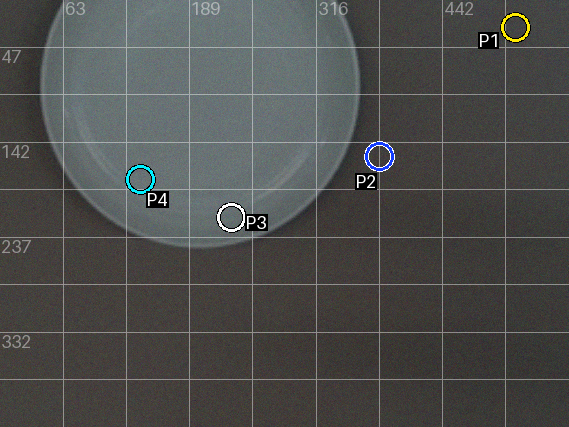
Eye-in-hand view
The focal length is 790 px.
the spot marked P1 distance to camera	0.527 m
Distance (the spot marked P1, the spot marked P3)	0.220 m
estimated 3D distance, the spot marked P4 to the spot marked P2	0.161 m
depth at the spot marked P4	0.517 m
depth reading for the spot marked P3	0.526 m
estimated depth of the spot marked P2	0.539 m
